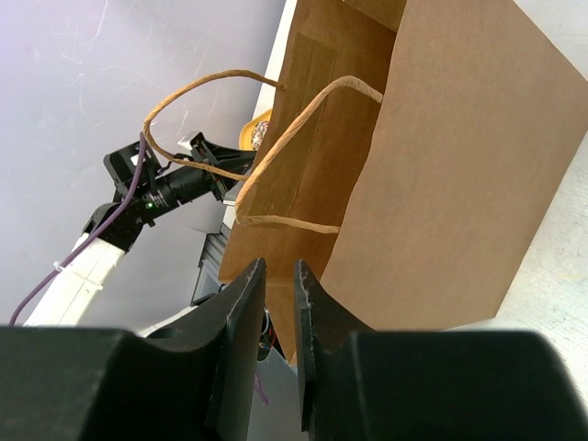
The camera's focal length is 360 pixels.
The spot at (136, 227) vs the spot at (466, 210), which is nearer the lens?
the spot at (466, 210)
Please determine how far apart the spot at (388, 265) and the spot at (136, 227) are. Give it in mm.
about 417 mm
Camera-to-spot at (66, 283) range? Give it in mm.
about 485 mm
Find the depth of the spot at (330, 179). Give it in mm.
about 314 mm
